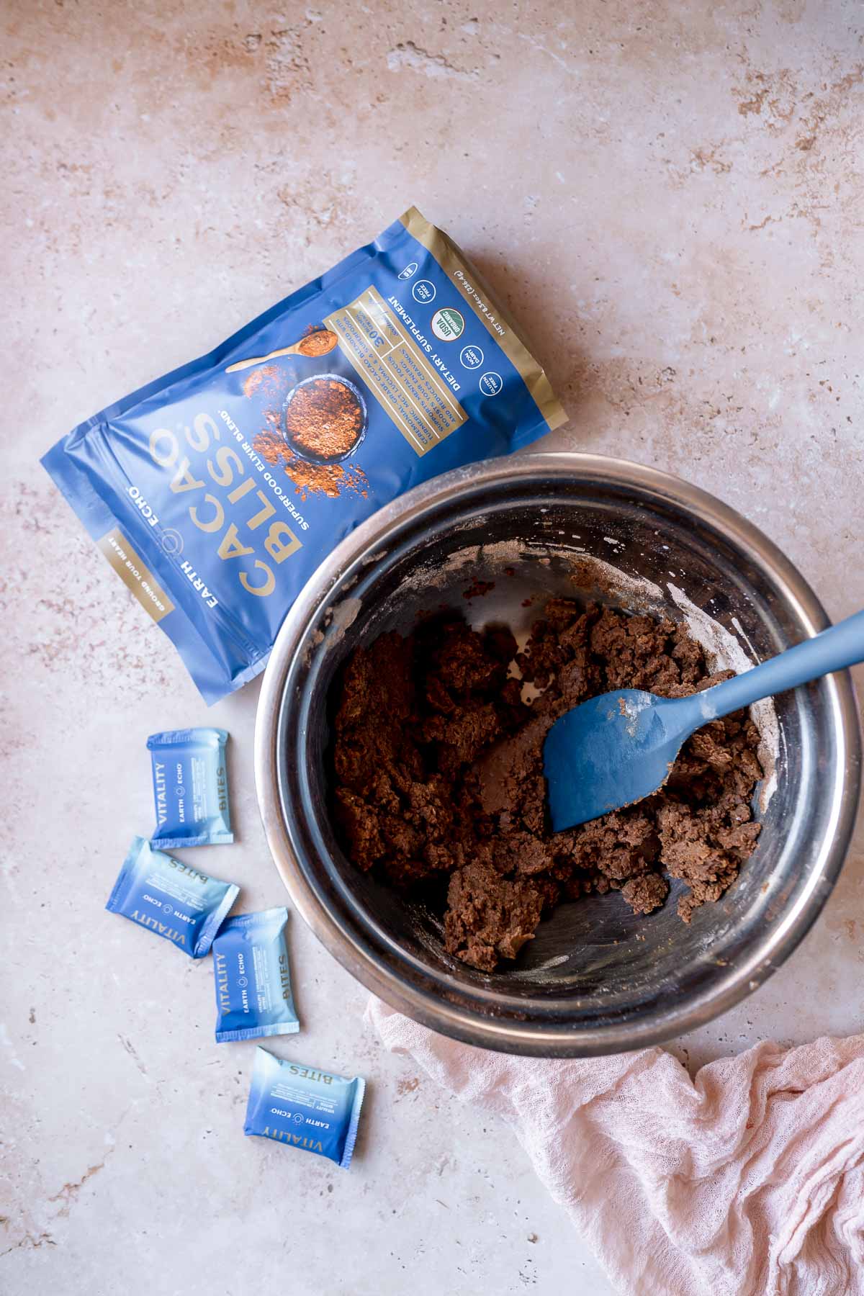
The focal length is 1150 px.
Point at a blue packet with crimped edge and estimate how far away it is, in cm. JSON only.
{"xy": [304, 1107], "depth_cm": 61.4}
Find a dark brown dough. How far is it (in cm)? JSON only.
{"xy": [492, 785], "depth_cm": 57.1}
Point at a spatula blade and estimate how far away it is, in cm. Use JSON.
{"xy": [609, 754], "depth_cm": 53.3}
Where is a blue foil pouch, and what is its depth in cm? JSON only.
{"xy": [299, 441], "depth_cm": 57.9}
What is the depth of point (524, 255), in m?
0.62
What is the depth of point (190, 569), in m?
0.59
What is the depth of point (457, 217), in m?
0.62
